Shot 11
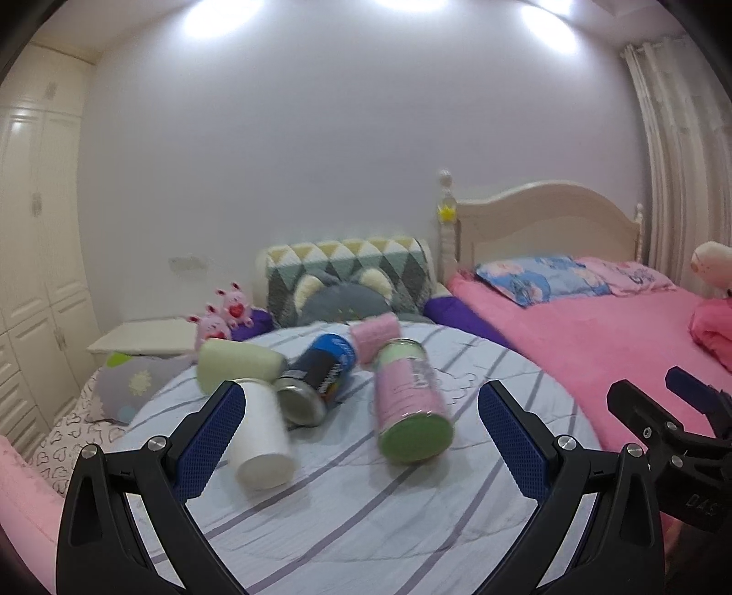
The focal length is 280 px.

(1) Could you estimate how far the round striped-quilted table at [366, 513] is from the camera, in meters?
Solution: 0.174
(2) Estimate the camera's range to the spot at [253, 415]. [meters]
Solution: 0.214
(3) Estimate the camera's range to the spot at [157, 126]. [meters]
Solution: 0.999
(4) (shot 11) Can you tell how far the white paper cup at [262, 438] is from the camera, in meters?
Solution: 0.194
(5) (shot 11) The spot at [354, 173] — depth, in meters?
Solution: 1.175
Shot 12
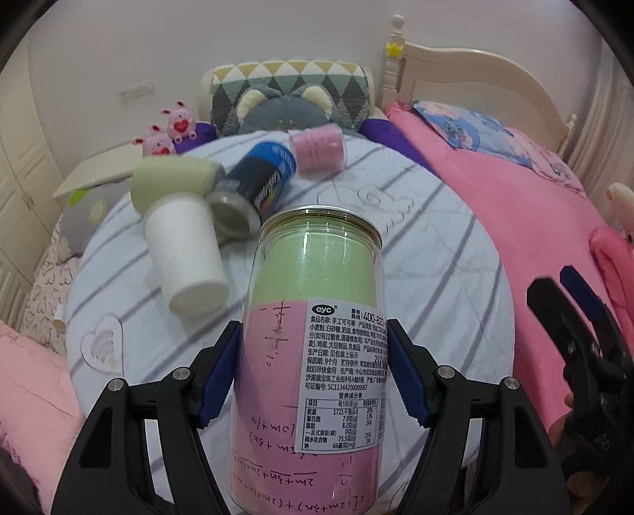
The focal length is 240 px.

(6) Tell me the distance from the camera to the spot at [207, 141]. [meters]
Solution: 0.787
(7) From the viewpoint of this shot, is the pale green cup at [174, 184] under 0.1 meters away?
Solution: No
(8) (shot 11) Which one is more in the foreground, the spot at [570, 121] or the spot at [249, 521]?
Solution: spot at [249, 521]
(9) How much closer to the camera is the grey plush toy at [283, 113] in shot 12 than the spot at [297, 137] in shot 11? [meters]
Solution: 0.347
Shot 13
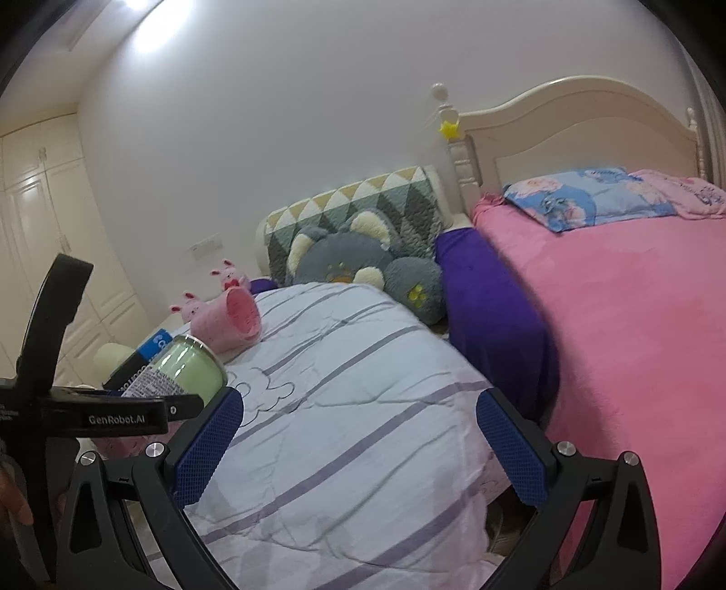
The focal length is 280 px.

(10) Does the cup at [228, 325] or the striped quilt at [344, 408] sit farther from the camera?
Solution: cup
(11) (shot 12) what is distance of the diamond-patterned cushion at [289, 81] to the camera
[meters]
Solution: 0.791
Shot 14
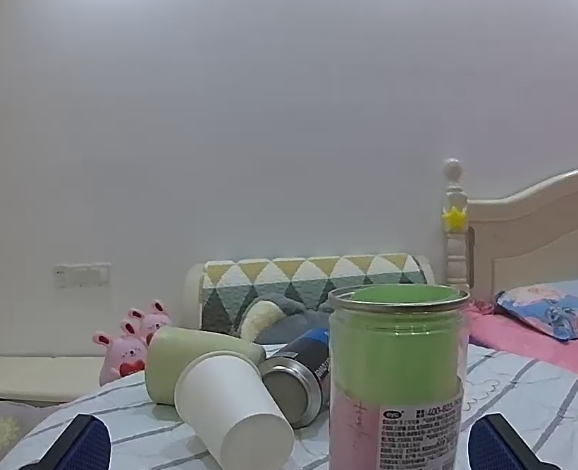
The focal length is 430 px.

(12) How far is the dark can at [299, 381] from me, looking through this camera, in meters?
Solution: 0.334
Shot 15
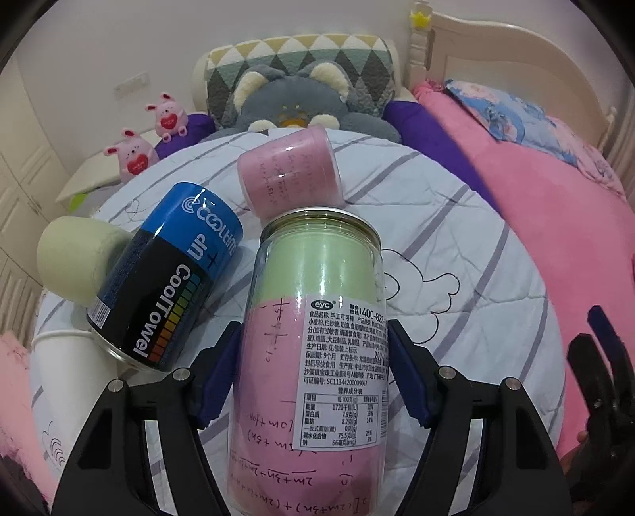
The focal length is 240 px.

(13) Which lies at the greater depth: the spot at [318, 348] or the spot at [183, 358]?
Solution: spot at [183, 358]
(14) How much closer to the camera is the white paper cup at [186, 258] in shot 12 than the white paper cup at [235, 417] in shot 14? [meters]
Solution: 0.087
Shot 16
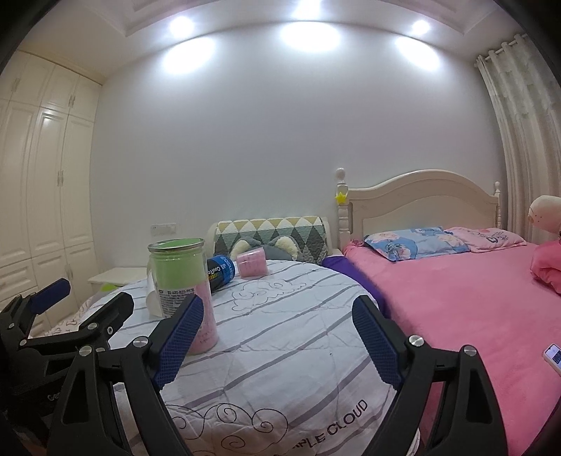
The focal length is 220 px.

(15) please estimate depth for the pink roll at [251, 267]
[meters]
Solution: 0.496
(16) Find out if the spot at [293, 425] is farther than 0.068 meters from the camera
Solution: Yes
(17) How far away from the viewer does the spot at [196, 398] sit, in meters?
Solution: 0.146
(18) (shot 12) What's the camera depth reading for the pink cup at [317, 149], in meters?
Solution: 0.297
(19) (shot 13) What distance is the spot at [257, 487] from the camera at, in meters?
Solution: 0.131
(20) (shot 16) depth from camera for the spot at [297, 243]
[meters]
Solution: 1.225
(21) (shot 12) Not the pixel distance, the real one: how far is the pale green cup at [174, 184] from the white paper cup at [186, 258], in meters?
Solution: 0.112
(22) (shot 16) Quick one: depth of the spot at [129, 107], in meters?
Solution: 1.329
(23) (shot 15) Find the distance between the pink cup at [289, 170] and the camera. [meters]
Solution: 0.157
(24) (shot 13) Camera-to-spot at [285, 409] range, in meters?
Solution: 0.186
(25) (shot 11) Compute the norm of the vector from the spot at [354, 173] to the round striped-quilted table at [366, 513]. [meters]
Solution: 1.243
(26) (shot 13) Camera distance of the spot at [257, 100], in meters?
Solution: 0.888
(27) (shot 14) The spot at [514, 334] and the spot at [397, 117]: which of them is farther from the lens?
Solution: spot at [397, 117]
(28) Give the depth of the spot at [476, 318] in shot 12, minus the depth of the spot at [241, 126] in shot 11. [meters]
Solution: -0.871
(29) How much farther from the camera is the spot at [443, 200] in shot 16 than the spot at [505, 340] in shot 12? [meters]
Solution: 1.099
